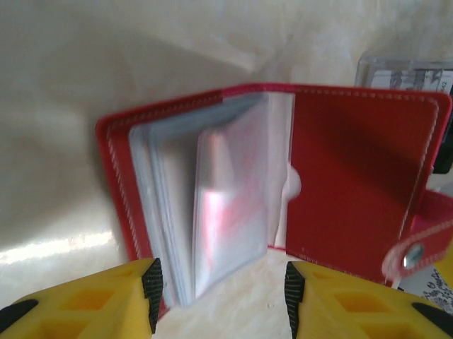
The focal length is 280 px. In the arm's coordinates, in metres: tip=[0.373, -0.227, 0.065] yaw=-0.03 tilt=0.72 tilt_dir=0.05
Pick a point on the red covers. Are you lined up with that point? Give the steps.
Red covers: pixel (361, 183)
Spot straight below the gripper: (170, 228)
Error right in the image ~ 0.075 m
Error up in the image ~ 0.013 m
Image right, in the arm's axes = (cos(yaw), sin(yaw)) = (cos(-0.03), sin(-0.03)) = (1.000, -0.030)
Image up, in the arm's axes = (-sin(yaw), cos(yaw)) = (0.030, 1.000)
Move = error right * image right + error up * image up = 0.075 * (1.000, -0.030) + 0.013 * (0.030, 1.000) = (0.075, 0.011) m
Goal = tip + move = (0.373, -0.227) + (0.075, 0.011) = (0.448, -0.216) m
Length of the move = sqrt(0.075**2 + 0.011**2) = 0.076 m
Lined up (within 0.02 m)? 0.076 >= 0.02, so no
